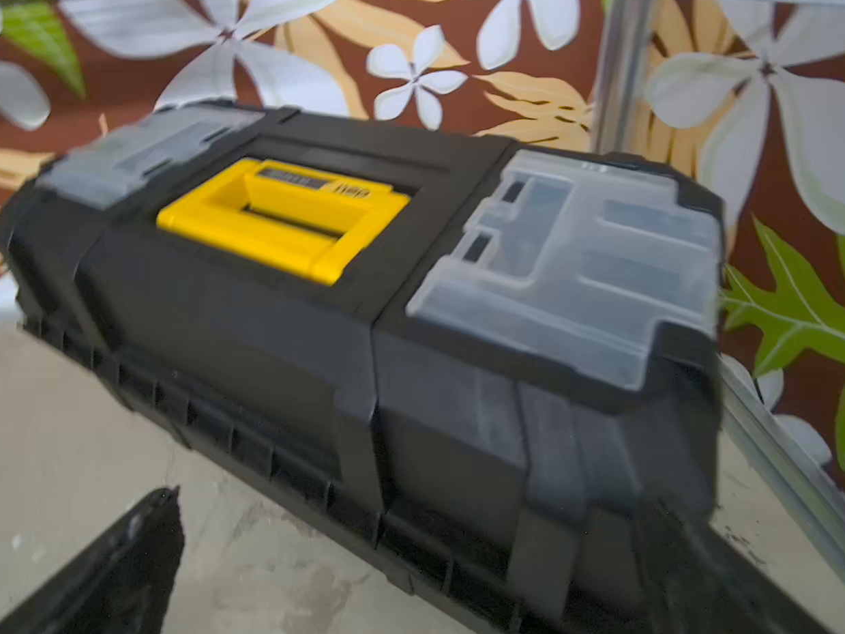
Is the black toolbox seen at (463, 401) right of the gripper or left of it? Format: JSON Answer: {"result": "right"}
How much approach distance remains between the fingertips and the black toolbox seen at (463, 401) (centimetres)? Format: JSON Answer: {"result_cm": 4.9}
